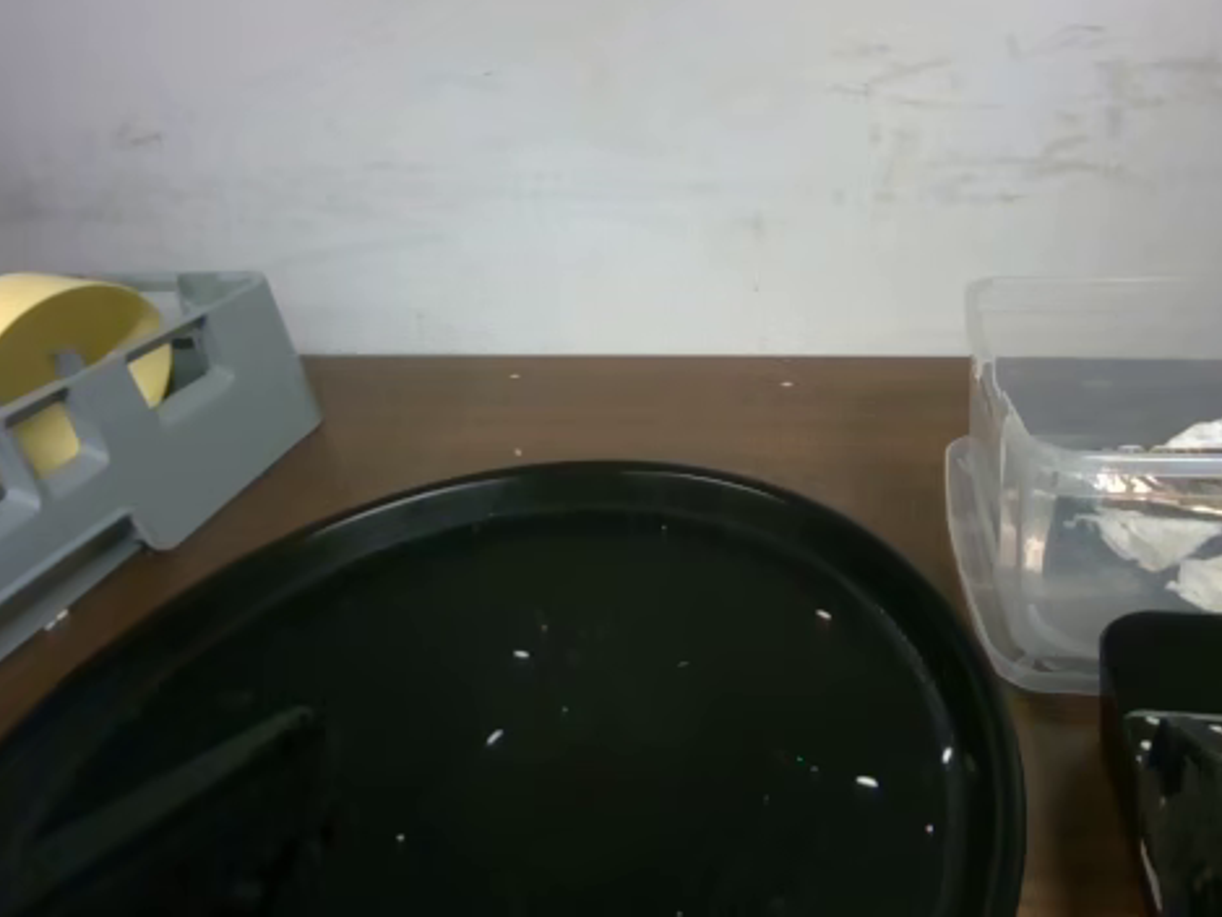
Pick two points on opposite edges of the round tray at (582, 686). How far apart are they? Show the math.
Actual size ≈ 36.1 cm
Opposite edges: (58, 689), (994, 689)
Size in the image = 994 - 58 = 936 px
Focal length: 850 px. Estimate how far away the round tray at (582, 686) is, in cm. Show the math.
Distance = focal length × actual size / size in the image = 850 × 36.1 / 936 = 32.8 cm
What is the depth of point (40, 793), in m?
0.301
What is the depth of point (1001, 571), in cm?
32.8
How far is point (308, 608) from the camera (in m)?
0.392
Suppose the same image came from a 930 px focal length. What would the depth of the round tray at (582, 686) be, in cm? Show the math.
Distance = focal length × actual size / size in the image = 930 × 36.1 / 936 = 35.9 cm
